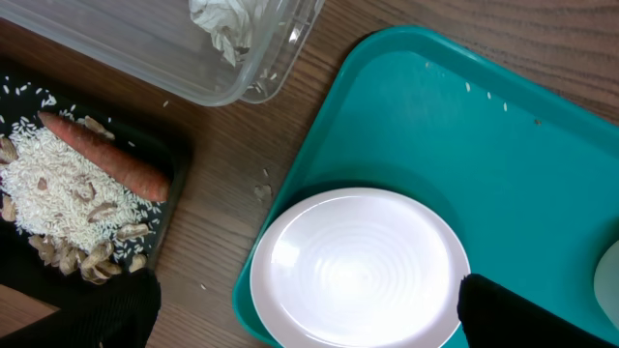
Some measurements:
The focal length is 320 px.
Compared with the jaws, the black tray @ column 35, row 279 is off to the left.
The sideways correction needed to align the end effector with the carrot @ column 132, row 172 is 141mm left.
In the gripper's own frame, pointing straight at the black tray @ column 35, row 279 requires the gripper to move down.
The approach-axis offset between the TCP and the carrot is 152mm.
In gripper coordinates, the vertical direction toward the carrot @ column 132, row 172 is down.
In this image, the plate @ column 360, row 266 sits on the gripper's right.
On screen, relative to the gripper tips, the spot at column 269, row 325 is lower.
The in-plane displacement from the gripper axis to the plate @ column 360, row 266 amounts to 46mm right and 128mm down.
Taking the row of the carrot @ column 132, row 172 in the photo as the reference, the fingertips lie below it.
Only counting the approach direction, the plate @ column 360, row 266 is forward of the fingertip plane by 149mm.
